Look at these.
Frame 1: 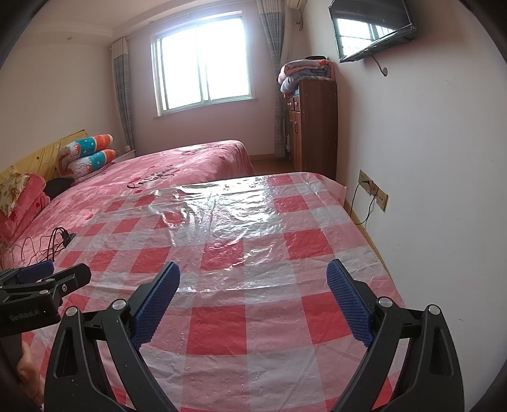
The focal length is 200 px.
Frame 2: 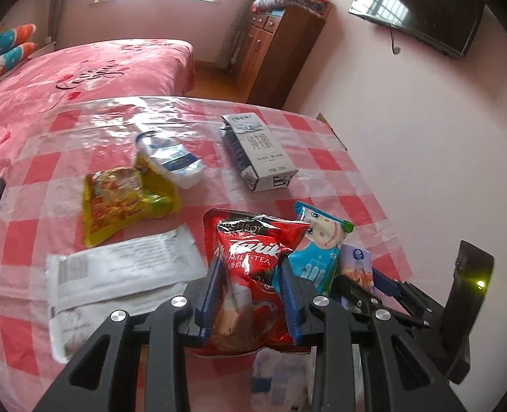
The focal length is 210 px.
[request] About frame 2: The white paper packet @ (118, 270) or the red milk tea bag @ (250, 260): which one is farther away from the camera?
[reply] The white paper packet is further.
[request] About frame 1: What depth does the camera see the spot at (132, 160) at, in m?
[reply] Maybe 1.687m.
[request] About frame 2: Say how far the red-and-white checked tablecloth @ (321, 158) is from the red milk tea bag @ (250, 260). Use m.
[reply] They're about 0.306m apart.
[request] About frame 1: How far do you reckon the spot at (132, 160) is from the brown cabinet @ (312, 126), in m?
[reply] I'd say 1.752m.
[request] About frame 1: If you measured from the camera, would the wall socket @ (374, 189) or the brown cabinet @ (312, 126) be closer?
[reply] The wall socket is closer.
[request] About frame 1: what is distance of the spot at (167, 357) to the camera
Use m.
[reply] It's 0.131m away.
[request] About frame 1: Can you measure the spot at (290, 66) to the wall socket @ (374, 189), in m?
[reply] Just about 1.103m.
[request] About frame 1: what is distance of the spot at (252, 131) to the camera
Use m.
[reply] About 2.518m.
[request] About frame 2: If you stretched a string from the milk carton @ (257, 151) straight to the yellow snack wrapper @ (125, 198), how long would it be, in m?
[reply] It's about 0.162m.
